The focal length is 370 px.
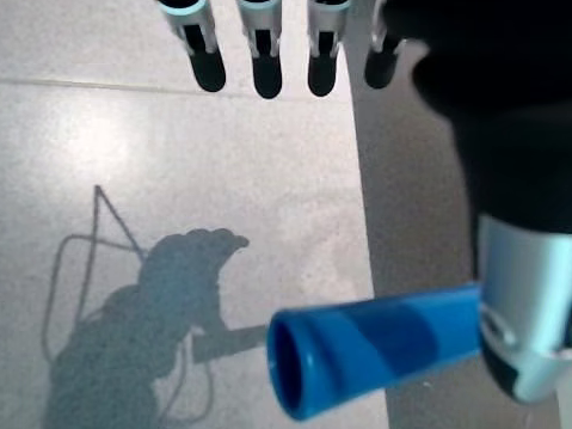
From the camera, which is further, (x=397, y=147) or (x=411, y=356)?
(x=397, y=147)

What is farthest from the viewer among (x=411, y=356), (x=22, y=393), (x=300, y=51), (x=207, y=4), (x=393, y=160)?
(x=393, y=160)

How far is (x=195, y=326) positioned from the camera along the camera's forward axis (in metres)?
0.40

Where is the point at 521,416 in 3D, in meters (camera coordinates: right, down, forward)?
(0.365, 0.314, 0.560)

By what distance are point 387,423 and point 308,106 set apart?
421 millimetres

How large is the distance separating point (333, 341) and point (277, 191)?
29.0 cm

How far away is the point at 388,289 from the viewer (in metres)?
0.50

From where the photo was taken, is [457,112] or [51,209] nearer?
[457,112]

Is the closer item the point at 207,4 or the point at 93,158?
the point at 207,4

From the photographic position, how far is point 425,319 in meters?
0.22

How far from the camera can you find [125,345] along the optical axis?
374mm

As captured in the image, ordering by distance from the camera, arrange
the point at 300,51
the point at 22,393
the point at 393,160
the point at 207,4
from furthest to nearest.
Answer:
the point at 393,160
the point at 300,51
the point at 22,393
the point at 207,4

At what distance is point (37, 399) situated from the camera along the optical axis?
34.2cm

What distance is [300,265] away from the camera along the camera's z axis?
1.500 ft

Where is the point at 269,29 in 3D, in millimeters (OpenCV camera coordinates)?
(-6, -70, 144)

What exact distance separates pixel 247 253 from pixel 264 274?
31 mm

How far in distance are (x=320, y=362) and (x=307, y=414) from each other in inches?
0.97

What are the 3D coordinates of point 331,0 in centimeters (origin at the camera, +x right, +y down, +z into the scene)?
(1.6, -7.4, 12.9)

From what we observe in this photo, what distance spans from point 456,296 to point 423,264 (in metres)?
0.30

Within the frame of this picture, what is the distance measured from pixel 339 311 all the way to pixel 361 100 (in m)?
0.39

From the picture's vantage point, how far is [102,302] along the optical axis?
370 millimetres

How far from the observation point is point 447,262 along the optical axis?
549 millimetres

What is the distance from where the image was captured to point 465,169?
0.07 metres
